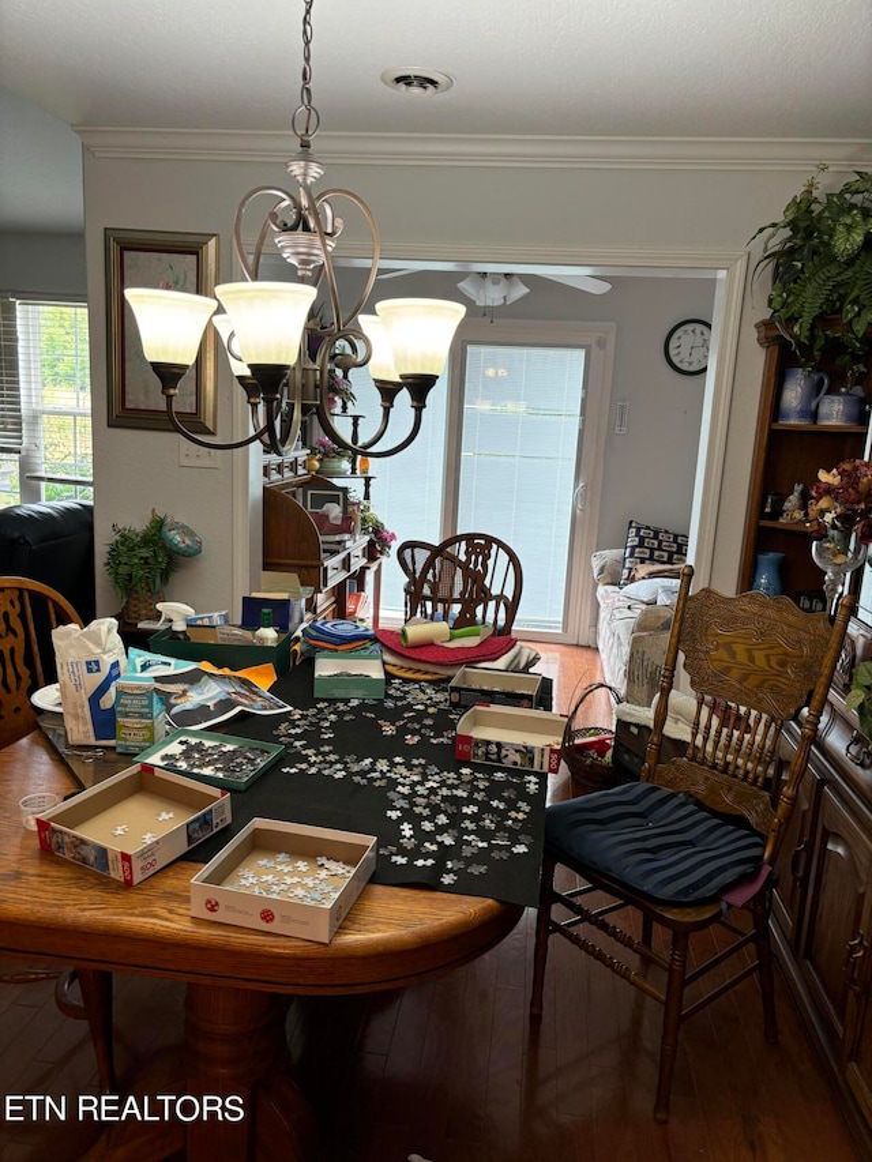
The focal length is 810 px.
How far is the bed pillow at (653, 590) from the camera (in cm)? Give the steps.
Edge pixels: (621, 589), (677, 592)
True span: about 33.0 cm
Apparent span = sqrt((677 - 621)^2 + (592 - 589)^2) = 56 px
Depth = focal length * true span / apparent span = 810 * 33.0 / 56 = 477.3 cm
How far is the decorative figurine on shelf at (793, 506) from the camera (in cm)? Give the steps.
Edge pixels: (797, 483), (792, 523)
True span: about 15.4 cm
Apparent span = sqrt((797 - 792)^2 + (523 - 483)^2) = 40 px
Depth = focal length * true span / apparent span = 810 * 15.4 / 40 = 311.9 cm
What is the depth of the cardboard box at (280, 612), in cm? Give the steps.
Edge pixels: (241, 610), (305, 615)
True span: about 17.5 cm
Apparent span = sqrt((305 - 241)^2 + (615 - 610)^2) = 64 px
Depth = focal length * true span / apparent span = 810 * 17.5 / 64 = 221.5 cm
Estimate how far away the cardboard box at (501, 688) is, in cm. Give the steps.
Edge pixels: (448, 687), (539, 692)
True span: about 22.4 cm
Apparent span = sqrt((539 - 448)^2 + (692 - 687)^2) = 91 px
Depth = focal length * true span / apparent span = 810 * 22.4 / 91 = 199.4 cm
